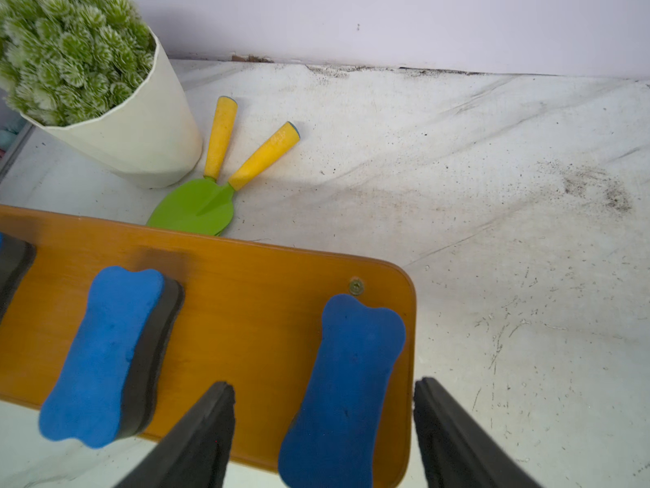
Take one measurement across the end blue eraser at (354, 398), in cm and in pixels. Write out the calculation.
True size ≈ 3.1 cm
Opposite edges: (306, 388), (383, 405)
Size in pixels = sqrt((383 - 306)^2 + (405 - 388)^2) = 79 px
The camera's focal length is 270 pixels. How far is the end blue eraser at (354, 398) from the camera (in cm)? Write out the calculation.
Distance = focal length * true size / size in pixels = 270 * 3.1 / 79 = 10.6 cm
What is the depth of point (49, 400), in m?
0.117
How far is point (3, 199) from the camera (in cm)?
36.9
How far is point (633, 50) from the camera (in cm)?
33.1
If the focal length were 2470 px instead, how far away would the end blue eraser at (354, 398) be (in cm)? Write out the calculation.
Distance = focal length * true size / size in pixels = 2470 * 3.1 / 79 = 96.9 cm
